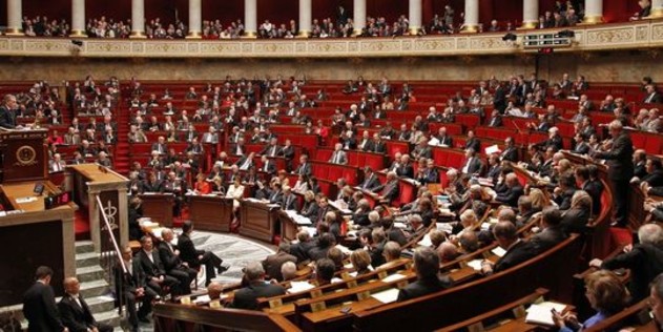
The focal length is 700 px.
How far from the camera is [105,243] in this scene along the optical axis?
9641 mm

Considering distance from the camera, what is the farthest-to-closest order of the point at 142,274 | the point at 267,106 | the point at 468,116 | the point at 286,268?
the point at 267,106, the point at 468,116, the point at 142,274, the point at 286,268

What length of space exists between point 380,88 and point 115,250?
15.4 meters

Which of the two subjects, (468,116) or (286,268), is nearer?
(286,268)

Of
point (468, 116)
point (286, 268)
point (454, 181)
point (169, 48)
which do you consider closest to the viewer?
point (286, 268)

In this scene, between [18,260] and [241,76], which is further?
[241,76]

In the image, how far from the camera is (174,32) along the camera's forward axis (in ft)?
93.3

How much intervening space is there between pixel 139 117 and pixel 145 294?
11.7 m

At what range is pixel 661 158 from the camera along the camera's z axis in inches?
389

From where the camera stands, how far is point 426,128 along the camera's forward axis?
57.0ft

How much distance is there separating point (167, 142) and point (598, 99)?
36.8ft

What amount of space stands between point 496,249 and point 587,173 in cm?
204

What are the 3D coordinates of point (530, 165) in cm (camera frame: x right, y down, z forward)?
(348, -1, 1225)

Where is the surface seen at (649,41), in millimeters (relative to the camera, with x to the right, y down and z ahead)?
(7881, -3082, 17328)

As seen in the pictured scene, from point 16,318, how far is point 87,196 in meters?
2.58

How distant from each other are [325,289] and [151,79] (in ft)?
78.1

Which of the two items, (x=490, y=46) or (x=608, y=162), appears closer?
(x=608, y=162)

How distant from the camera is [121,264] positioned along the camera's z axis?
8727 mm

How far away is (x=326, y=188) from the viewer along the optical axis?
48.8 feet

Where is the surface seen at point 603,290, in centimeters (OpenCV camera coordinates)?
(158, 72, 405)

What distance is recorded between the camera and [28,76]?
2677 cm

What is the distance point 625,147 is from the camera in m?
8.91

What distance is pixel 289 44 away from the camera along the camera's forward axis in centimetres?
2730
